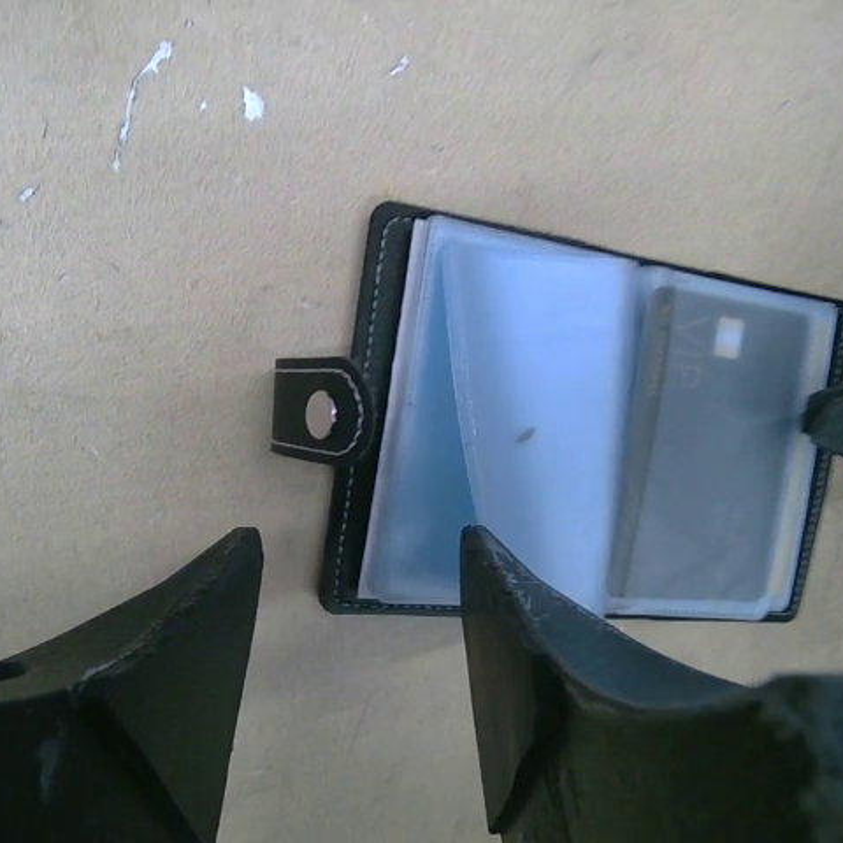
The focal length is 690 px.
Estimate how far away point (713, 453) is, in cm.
19.5
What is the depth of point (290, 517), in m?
0.174
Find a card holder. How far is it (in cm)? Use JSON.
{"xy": [471, 490], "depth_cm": 17.6}
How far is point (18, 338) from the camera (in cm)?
15.0
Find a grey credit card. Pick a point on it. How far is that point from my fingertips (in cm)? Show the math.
Where the fingertips would meet: pixel (358, 542), depth ~ 14.8 cm
Grey credit card: pixel (713, 452), depth ~ 19.5 cm
Ahead = object depth - fingertip depth = 19.5 - 14.8 = 4.7 cm
Right of the fingertips ~ 9.9 cm
Down from the fingertips ~ -1.8 cm
Straight-line distance = sqrt(ahead**2 + right**2 + down**2) = sqrt(4.7**2 + 9.9**2 + (-1.8)**2) = 11.1 cm
